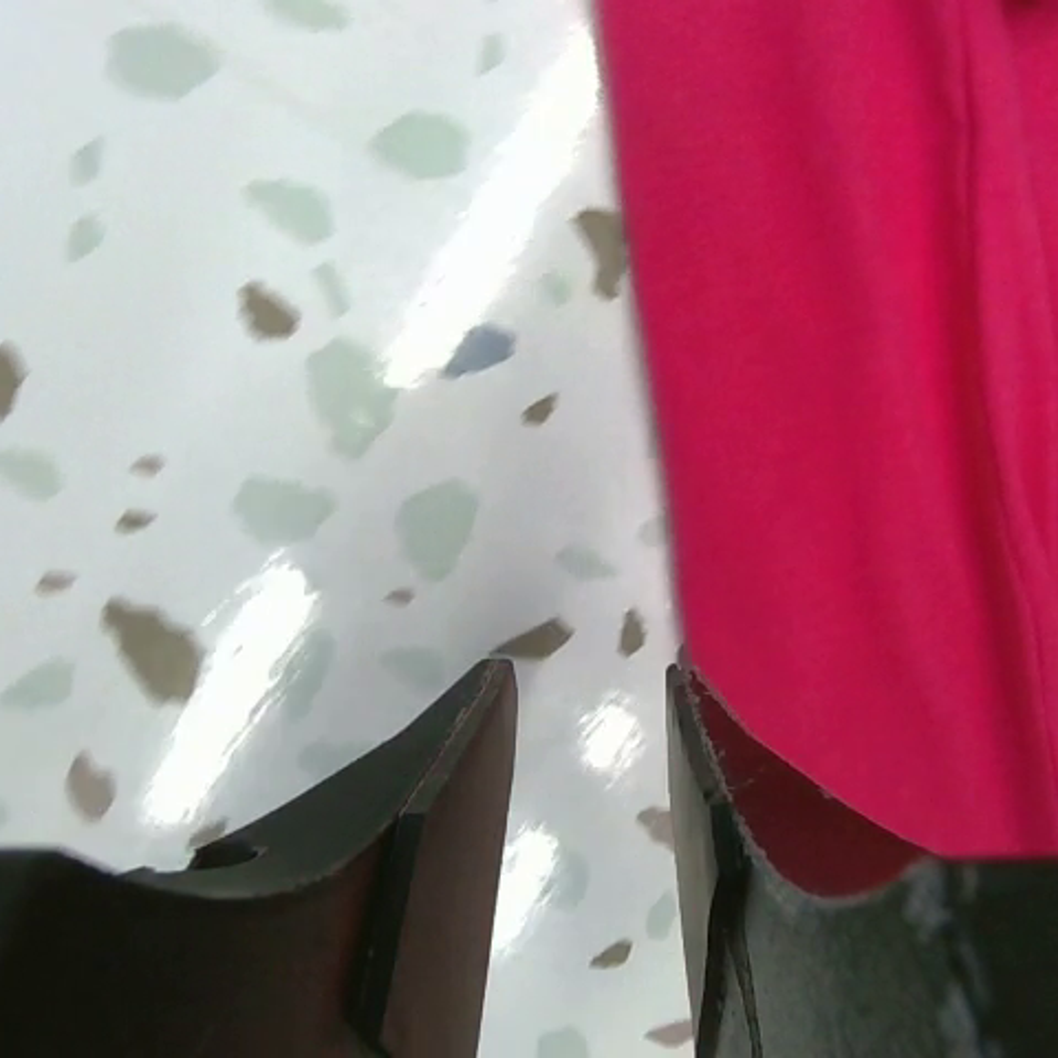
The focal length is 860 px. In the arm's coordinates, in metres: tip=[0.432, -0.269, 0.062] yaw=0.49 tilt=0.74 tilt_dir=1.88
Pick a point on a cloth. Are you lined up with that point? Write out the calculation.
Cloth: at (981, 258)
Where the gripper would land if it went straight down: (562, 620)
Error right in the image ≈ 0.097 m
Error up in the image ≈ 0.082 m
Image right, in the arm's axes = (cos(yaw), sin(yaw)) = (cos(0.49), sin(0.49)) = (0.882, 0.471)
Image up, in the arm's axes = (-sin(yaw), cos(yaw)) = (-0.471, 0.882)
Move = error right · image right + error up · image up = 0.097 · (0.882, 0.471) + 0.082 · (-0.471, 0.882) = (0.047, 0.118) m
Goal = tip + move = (0.432, -0.269) + (0.047, 0.118) = (0.479, -0.151) m
Length of the move = √(0.047² + 0.118²) = 0.127 m
Lined up (within 0.02 m)? 0.127 ≥ 0.02, so no
